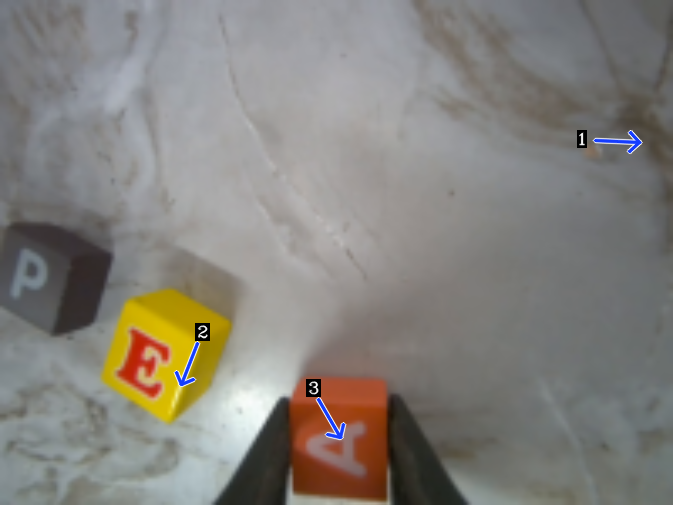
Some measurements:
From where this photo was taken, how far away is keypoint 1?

81 mm

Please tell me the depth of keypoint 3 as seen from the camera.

84 mm

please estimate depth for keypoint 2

89 mm

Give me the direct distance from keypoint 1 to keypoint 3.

119 mm

